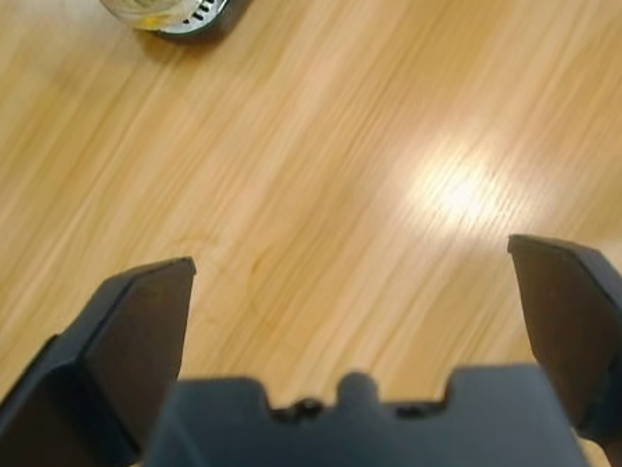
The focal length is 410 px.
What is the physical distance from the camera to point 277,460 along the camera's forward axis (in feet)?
0.149

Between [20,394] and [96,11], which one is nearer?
[20,394]

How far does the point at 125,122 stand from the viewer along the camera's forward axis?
27.9 centimetres

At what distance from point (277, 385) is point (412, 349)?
3.45 inches

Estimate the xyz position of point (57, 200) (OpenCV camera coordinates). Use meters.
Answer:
(-0.157, -0.019, 0.273)

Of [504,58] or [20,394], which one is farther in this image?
[504,58]

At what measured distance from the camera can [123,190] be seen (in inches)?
10.72

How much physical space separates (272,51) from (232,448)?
274 millimetres

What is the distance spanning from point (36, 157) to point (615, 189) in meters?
0.371

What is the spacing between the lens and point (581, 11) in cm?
27.9

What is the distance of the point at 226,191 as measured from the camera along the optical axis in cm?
27.0

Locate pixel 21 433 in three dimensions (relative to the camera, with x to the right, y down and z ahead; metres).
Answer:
(-0.045, 0.031, 0.064)

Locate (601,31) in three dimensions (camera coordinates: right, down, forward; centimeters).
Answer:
(19.4, -13.5, 27.7)

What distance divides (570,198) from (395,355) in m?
0.153

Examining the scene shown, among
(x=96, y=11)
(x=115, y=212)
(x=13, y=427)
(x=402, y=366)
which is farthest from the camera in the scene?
(x=96, y=11)

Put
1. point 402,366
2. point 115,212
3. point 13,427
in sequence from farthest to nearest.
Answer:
1. point 115,212
2. point 402,366
3. point 13,427

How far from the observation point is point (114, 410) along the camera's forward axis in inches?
3.09

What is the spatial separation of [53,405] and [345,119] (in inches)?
9.32

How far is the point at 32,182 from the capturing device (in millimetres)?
275

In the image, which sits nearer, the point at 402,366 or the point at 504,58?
the point at 402,366

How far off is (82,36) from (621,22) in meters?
0.353

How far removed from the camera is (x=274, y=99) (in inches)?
10.94

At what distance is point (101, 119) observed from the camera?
0.918 feet
